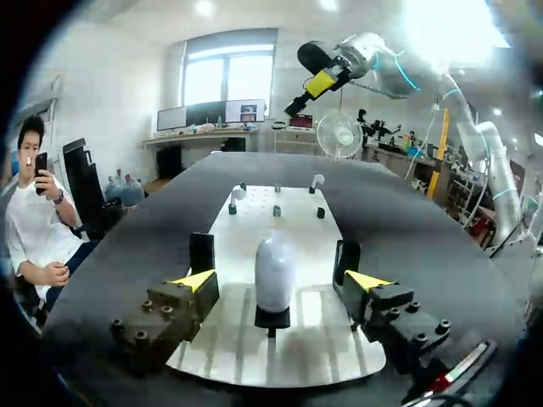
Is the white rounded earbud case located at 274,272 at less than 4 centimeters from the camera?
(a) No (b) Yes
a
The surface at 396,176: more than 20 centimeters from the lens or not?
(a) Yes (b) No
a
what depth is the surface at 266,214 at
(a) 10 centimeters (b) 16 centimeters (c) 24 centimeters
c
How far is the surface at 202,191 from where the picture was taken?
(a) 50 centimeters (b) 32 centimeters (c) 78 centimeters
b
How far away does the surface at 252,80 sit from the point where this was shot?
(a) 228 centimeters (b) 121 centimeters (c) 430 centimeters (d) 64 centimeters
a
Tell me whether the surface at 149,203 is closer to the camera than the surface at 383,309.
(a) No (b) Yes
a
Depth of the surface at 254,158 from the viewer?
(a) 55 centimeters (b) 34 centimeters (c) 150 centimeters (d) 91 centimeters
a
